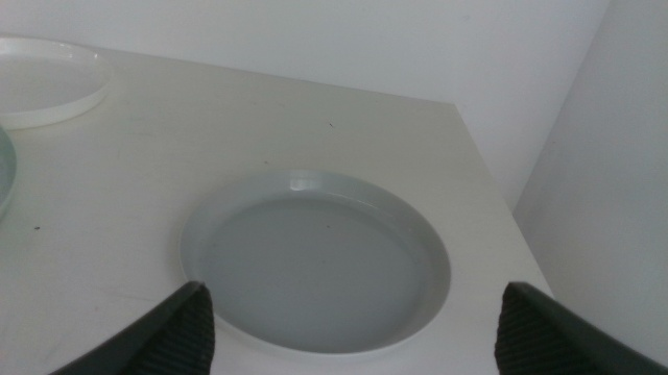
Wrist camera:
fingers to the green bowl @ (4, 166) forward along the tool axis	251 mm
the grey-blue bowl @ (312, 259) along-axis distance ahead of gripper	201 mm
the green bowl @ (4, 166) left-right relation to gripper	left
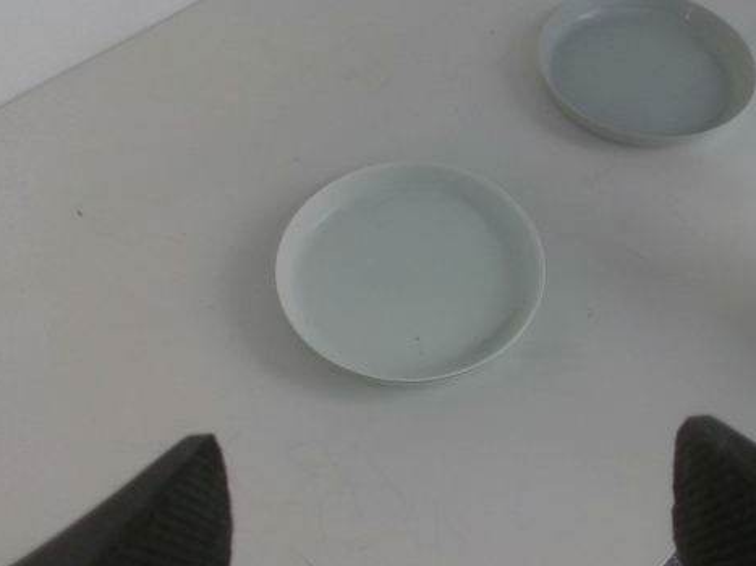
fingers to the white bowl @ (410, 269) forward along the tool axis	405 mm
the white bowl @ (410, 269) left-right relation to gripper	left
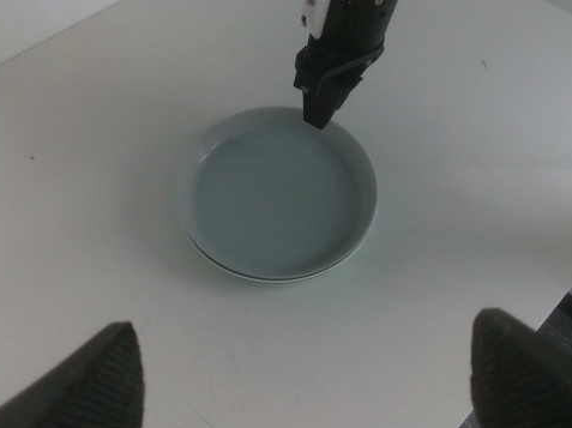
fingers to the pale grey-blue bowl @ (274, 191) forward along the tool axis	409 mm
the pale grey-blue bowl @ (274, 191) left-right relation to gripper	left
